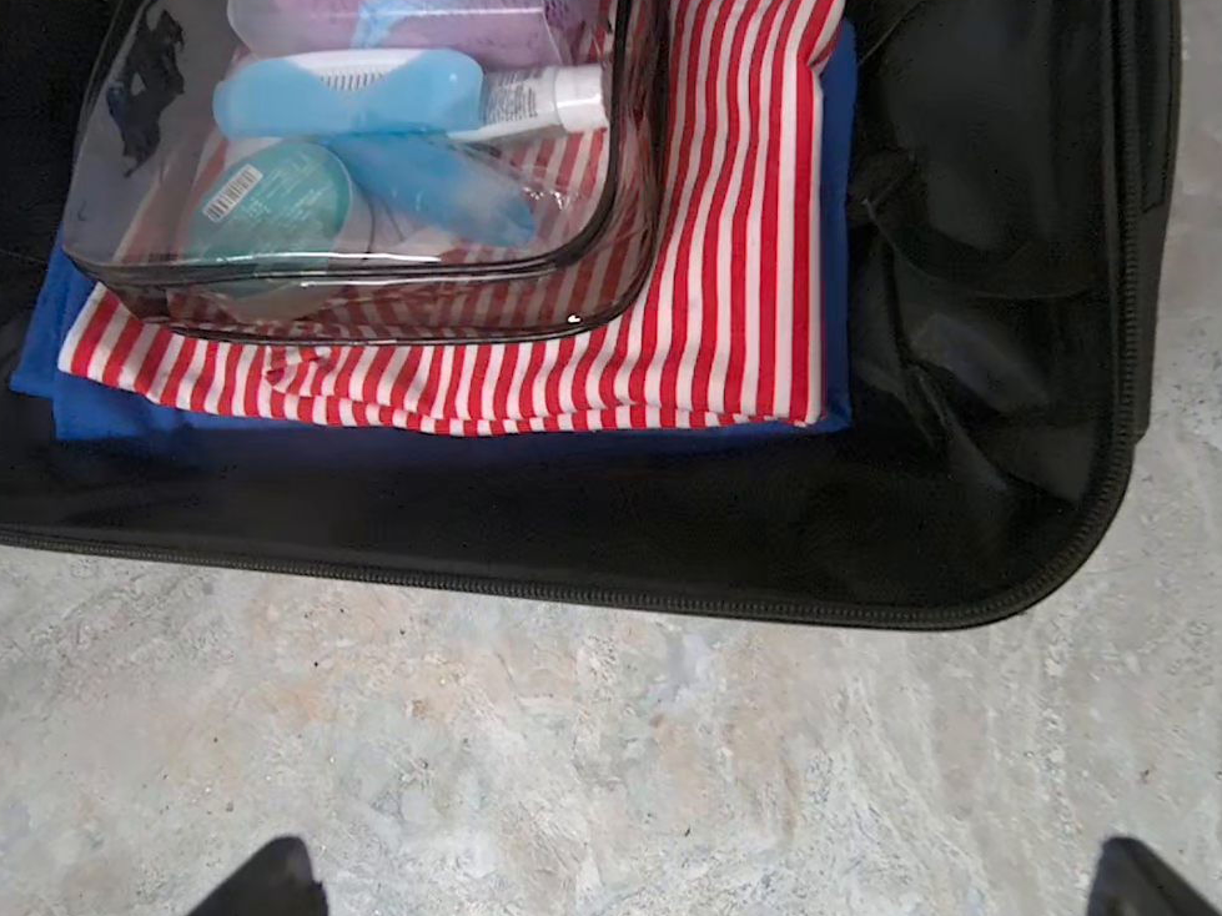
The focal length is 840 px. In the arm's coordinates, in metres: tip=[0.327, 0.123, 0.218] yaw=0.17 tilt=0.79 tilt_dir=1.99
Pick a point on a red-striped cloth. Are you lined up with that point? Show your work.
Red-striped cloth: pixel (737, 222)
Spot straight below the gripper: (829, 738)
Gap right in the image ~ -0.013 m
Gap up in the image ~ 0.141 m
Image right, in the arm's axes = (cos(yaw), sin(yaw)) = (cos(0.17), sin(0.17)) = (0.986, 0.169)
Image up, in the arm's axes = (-sin(yaw), cos(yaw)) = (-0.169, 0.986)
Move = gap right * image right + gap up * image up = -0.013 * (0.986, 0.169) + 0.141 * (-0.169, 0.986) = (-0.037, 0.137) m
Goal = tip + move = (0.327, 0.123) + (-0.037, 0.137) = (0.290, 0.260) m
Length of the move = sqrt((-0.037)**2 + 0.137**2) = 0.142 m
Lined up (within 0.02 m)? 0.142 >= 0.02, so no
